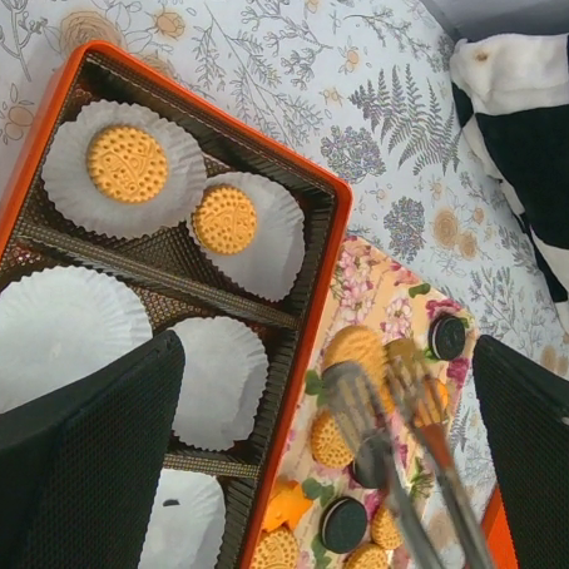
Distance check: which is closer to the gripper's fingertips, the round tan cookie @ (125, 154) or the black cookie @ (344, 524)?
[1] the black cookie [2] the round tan cookie
Answer: [2] the round tan cookie
what move in the camera's directions, left/right, up/down and forward/back, gets the tray @ (159, 262) to where the black cookie @ (344, 524) is?
[1] 0.123 metres left, then 0.218 metres down, then 0.096 metres forward [2] 0.123 metres right, then 0.218 metres down, then 0.096 metres forward [3] 0.123 metres right, then 0.218 metres up, then 0.096 metres forward [4] 0.123 metres left, then 0.218 metres up, then 0.096 metres forward
Answer: [2] 0.123 metres right, then 0.218 metres down, then 0.096 metres forward
